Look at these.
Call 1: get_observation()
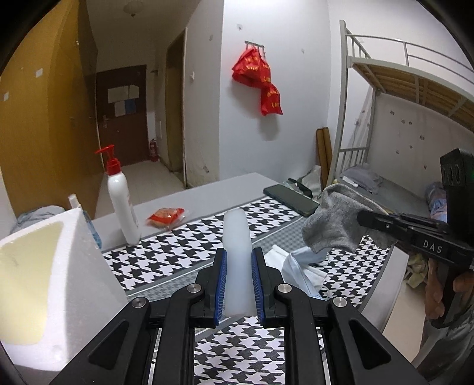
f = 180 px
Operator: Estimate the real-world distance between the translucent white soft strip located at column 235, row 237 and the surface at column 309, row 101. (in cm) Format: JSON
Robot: {"estimate_cm": 212.8}
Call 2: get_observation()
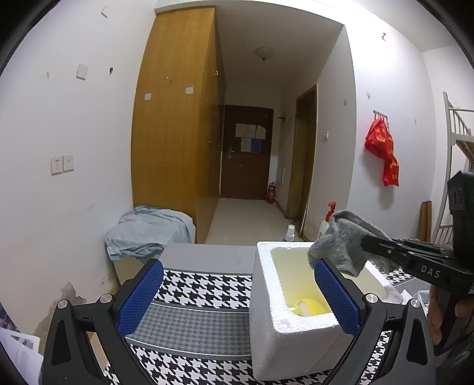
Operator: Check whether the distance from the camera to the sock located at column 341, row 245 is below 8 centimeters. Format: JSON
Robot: {"estimate": false}
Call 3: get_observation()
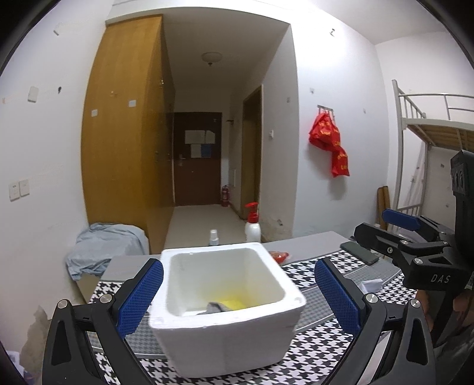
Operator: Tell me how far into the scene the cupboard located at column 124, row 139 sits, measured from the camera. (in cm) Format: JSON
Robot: {"estimate_cm": 115.2}
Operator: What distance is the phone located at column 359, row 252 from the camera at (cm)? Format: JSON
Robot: {"estimate_cm": 55.2}
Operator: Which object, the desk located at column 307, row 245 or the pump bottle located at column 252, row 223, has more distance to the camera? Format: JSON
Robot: {"estimate": "desk"}
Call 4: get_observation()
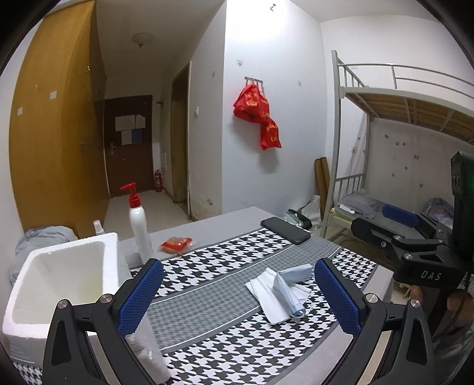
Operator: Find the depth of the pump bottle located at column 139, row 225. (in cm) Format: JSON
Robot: {"estimate_cm": 35.5}
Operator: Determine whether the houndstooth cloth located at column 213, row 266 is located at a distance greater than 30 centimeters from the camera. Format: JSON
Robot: {"estimate": true}
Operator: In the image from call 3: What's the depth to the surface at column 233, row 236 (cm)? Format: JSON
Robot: {"estimate_cm": 250.1}
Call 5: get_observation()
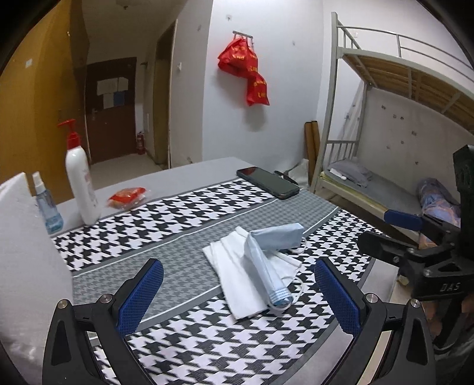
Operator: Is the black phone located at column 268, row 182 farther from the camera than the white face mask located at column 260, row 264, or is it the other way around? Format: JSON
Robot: {"estimate": "black phone"}
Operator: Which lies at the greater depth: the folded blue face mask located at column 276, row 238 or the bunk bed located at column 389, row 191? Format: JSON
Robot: {"estimate": "bunk bed"}
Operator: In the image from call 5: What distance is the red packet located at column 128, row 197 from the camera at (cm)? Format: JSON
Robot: {"estimate_cm": 31.9}
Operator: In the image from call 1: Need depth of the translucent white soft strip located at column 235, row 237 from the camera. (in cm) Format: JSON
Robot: {"estimate_cm": 14.1}
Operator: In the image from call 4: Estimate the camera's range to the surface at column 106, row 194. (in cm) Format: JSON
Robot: {"estimate_cm": 276.1}
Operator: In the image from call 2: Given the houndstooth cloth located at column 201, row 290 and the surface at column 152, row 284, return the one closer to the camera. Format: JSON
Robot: {"estimate": "surface at column 152, row 284"}
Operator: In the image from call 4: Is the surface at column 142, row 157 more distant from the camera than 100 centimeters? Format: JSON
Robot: {"estimate": true}
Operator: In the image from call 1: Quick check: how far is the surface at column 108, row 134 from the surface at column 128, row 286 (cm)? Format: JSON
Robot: {"estimate_cm": 370.1}
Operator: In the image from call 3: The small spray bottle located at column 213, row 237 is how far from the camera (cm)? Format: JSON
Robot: {"estimate_cm": 48.0}
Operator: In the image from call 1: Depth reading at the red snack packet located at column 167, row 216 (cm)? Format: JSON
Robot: {"estimate_cm": 38.2}
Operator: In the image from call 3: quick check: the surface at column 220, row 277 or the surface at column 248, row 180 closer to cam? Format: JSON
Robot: {"estimate": "surface at column 220, row 277"}
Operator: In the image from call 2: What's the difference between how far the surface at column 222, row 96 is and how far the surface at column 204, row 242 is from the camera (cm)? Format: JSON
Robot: {"estimate_cm": 79.9}
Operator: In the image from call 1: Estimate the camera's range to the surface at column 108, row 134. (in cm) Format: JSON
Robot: {"estimate_cm": 267.4}
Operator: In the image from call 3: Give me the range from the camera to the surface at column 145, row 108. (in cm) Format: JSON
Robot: {"estimate_cm": 119.2}
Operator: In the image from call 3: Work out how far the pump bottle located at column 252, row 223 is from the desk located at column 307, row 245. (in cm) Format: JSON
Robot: {"estimate_cm": 30.7}
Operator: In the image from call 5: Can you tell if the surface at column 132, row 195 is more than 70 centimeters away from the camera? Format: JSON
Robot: {"estimate": false}
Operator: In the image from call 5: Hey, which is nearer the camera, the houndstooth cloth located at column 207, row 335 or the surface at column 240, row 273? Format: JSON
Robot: {"estimate": "houndstooth cloth located at column 207, row 335"}
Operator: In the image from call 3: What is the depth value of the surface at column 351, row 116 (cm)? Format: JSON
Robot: {"estimate_cm": 149.6}
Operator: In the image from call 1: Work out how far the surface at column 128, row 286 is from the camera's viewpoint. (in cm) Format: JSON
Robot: {"estimate_cm": 24.3}
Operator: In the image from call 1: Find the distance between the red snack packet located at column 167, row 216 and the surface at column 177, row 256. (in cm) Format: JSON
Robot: {"estimate_cm": 10.6}
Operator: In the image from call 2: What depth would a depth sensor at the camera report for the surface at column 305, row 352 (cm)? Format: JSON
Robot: {"estimate_cm": 14.2}
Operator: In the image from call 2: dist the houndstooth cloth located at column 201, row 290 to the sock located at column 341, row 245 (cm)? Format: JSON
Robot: {"estimate_cm": 32.2}
